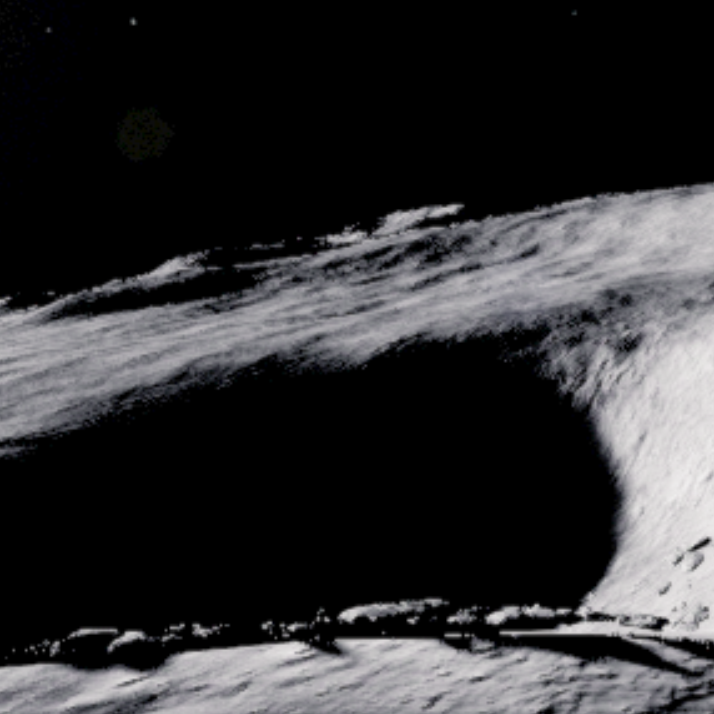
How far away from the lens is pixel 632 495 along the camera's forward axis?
245 feet

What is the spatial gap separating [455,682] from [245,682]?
14.3 ft

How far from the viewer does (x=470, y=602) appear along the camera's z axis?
70.5m

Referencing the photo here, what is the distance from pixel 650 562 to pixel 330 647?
5119 centimetres

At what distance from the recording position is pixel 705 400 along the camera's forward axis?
75.7 meters

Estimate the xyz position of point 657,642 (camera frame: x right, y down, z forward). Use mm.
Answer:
(6722, 6152, 20373)

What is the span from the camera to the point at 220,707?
17120mm

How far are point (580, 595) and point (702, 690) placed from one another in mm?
50814

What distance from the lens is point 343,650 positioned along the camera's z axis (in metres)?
19.8

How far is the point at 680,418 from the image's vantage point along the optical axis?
76.7m

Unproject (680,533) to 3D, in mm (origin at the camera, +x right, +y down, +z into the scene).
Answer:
(24160, 12321, 66316)

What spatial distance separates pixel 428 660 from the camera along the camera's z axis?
18.9m

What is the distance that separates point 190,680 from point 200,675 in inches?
11.4

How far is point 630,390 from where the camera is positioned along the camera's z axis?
84.2 m

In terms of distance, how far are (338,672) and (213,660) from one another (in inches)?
132

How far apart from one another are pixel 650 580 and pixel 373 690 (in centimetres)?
5042

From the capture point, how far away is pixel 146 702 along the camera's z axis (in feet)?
58.7

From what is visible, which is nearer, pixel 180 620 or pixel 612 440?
pixel 180 620

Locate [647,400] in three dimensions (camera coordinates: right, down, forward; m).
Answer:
(27.66, 3.18, 81.46)
